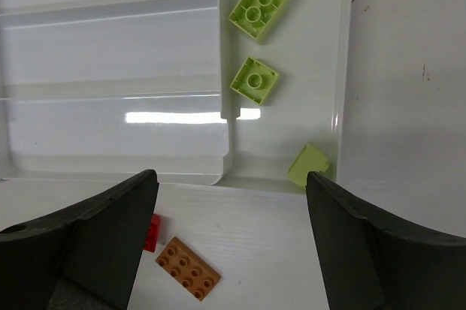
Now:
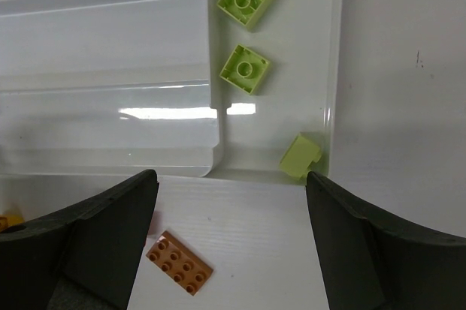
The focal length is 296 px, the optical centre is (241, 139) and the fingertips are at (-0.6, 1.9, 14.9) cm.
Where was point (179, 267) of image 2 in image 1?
[188, 273]
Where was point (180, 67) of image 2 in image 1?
[192, 78]
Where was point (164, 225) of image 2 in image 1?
[174, 232]
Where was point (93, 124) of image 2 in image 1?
[105, 132]
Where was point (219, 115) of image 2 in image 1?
[229, 125]
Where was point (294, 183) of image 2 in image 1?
[301, 192]
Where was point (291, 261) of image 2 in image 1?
[297, 268]
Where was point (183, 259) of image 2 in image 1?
[191, 265]
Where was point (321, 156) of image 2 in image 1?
[328, 166]
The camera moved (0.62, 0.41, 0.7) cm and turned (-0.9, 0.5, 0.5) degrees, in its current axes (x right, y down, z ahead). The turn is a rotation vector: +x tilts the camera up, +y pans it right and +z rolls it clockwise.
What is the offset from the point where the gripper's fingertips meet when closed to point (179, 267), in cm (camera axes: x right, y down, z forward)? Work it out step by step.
Match in image 1: (188, 273)
Lens distortion: small
With the camera's turn undone = (188, 273) rotated by (0.9, -0.5, -0.5) degrees = (187, 268)
Shift in x = 187 - 179 = 8 px, too small to triangulate
Depth ~ 29.2 cm
Right of the camera = (x - centre x) * depth / focal length = (179 - 241) * 29.2 / 296 = -6.1 cm
Down from the camera = (y - centre y) * depth / focal length = (267 - 139) * 29.2 / 296 = 12.6 cm
From the fingertips = (right, down, depth) - fingertips = (-6.1, 12.6, 29.2) - (-0.6, 1.9, 14.9) = (-5.5, 10.7, 14.3) cm
If I closed now, would that point be between the fingertips? no
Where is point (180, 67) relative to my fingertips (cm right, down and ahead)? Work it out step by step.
Match in image 1: (192, 78)
Lens distortion: small
With the camera's turn undone = (192, 78) rotated by (0.9, -0.5, -0.5) degrees = (189, 73)
Shift in x = 189 - 180 = 9 px, too small to triangulate
Depth ~ 27.4 cm
Right of the camera = (x - centre x) * depth / focal length = (180 - 241) * 27.4 / 296 = -5.6 cm
Down from the camera = (y - centre y) * depth / focal length = (67 - 139) * 27.4 / 296 = -6.7 cm
From the fingertips = (right, down, depth) - fingertips = (-5.6, -6.7, 27.4) - (-0.6, 1.9, 14.9) = (-5.0, -8.6, 12.5) cm
If I closed now, would that point be between the fingertips? no
